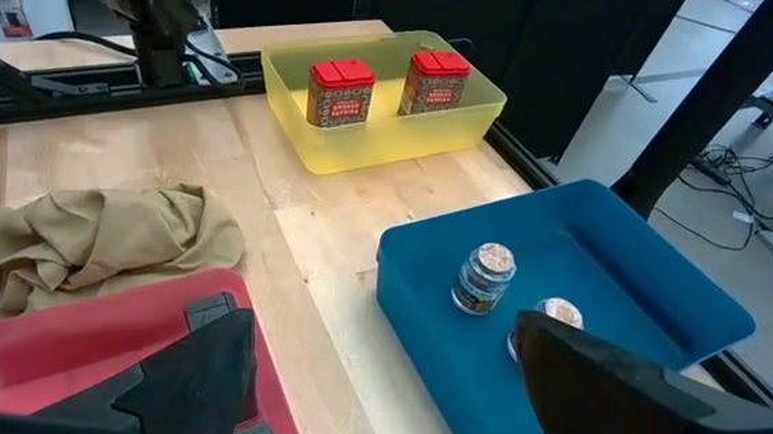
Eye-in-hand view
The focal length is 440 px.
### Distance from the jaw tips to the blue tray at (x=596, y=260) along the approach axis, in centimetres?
The blue tray at (x=596, y=260): 32.4 centimetres.

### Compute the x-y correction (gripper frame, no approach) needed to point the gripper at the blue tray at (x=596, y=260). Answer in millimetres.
Shift 252 millimetres right and 115 millimetres down.

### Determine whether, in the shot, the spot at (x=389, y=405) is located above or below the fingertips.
The spot at (x=389, y=405) appears below the fingertips in the shot.

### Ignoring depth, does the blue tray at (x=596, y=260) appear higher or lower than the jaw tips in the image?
In the image, the blue tray at (x=596, y=260) appears higher than the jaw tips.

